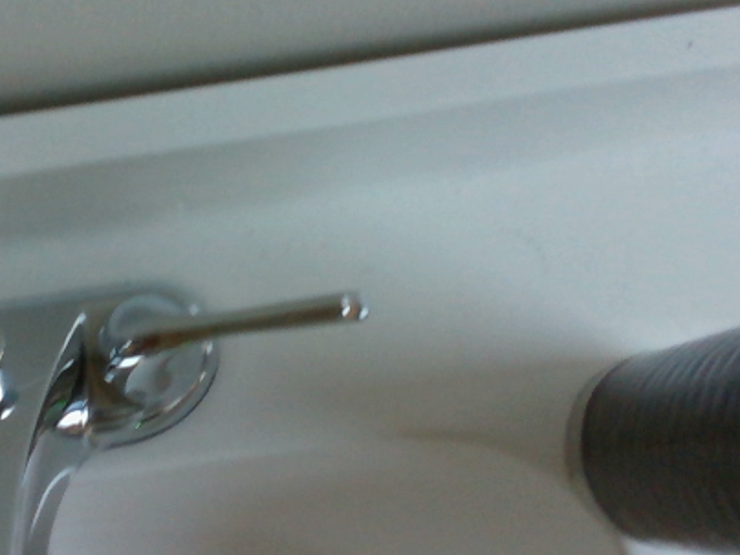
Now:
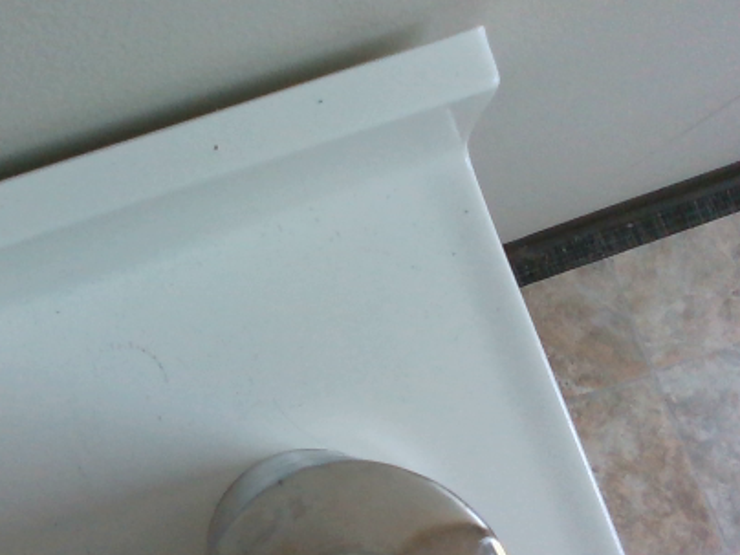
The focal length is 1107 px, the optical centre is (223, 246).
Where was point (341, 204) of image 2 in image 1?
[728, 143]
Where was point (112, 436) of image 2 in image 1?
[491, 314]
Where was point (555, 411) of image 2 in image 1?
out of view
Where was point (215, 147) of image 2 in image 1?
[682, 52]
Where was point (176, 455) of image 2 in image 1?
[547, 341]
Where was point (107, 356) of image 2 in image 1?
[495, 241]
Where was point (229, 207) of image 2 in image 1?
[643, 122]
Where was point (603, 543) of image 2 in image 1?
out of view
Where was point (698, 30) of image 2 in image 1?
out of view
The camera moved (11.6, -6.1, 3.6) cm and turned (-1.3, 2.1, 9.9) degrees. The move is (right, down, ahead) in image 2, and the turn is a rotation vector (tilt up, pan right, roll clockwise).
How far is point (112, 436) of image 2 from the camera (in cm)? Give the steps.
In image 1: (491, 314)
Lens distortion: small
With the camera's turn undone = (491, 314) rotated by (1.3, -2.1, -9.9) degrees = (454, 245)
Shift in x = 454 − 112 = 342 px
Pixels from centre = 454 − 223 = 231 px
Depth = (focal length × move right − pixels from centre × move ahead) ÷ shift = (1107 × 11.6 − 231 × 3.6) ÷ 342 = (12841.2 − 831.6) ÷ 342 = 12009.6 ÷ 342 = 35.1 cm
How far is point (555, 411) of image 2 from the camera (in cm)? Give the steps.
In image 1: out of view, so can't triangulate
Depth by eye ≈ 36.0 cm
